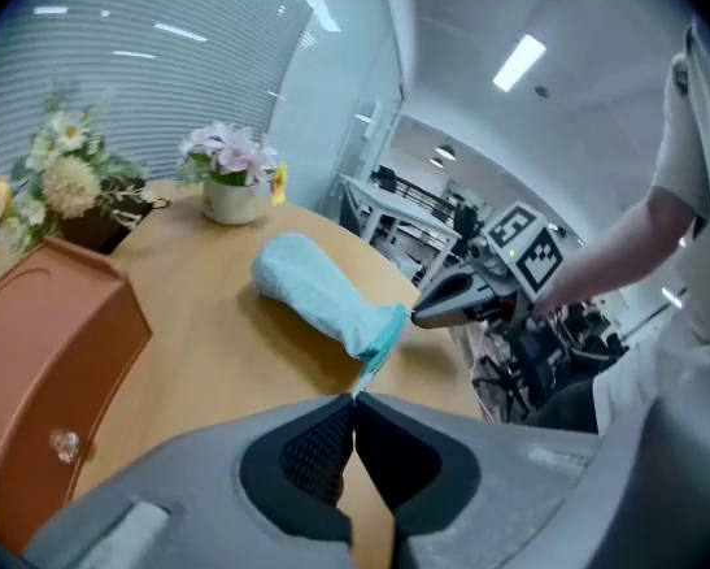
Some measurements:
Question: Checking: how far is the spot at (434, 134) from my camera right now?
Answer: 3.481 meters

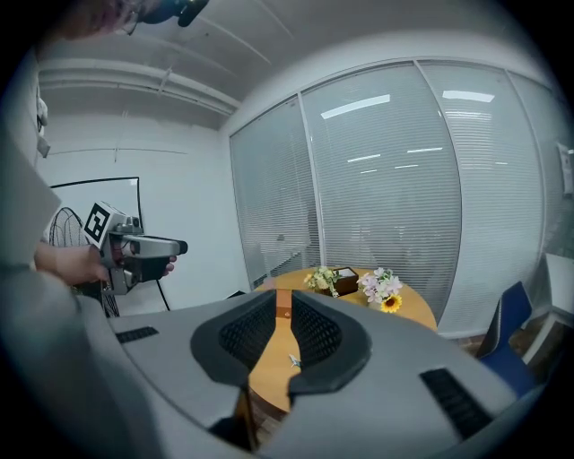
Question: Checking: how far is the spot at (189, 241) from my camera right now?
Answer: 1.418 meters

